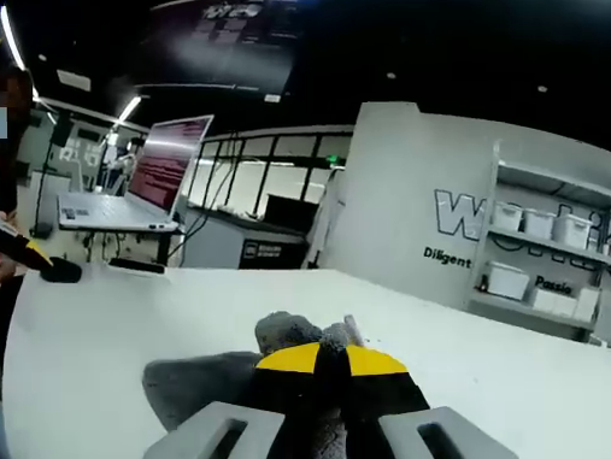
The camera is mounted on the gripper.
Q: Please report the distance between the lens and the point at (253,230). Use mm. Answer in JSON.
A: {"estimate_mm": 2388}
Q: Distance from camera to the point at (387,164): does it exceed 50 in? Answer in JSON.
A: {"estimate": true}
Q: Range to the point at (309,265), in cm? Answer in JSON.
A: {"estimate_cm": 291}
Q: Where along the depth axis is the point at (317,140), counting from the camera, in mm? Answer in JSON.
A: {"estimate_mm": 4253}
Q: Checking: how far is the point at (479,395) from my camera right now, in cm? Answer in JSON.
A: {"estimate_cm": 28}
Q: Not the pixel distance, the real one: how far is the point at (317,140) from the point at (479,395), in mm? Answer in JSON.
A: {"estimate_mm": 4374}
